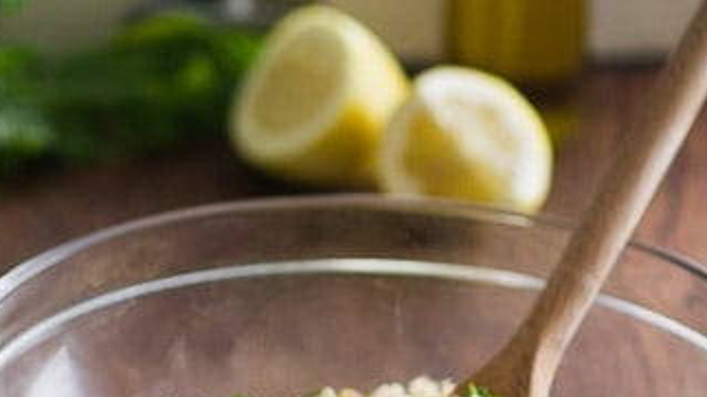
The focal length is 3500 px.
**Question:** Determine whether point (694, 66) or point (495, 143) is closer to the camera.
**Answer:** Point (694, 66).

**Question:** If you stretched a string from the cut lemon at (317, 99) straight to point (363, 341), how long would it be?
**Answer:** 19 cm.

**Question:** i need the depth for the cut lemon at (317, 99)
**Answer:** 138 cm.

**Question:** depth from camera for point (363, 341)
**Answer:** 121 cm.

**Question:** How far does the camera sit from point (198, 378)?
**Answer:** 120 cm.

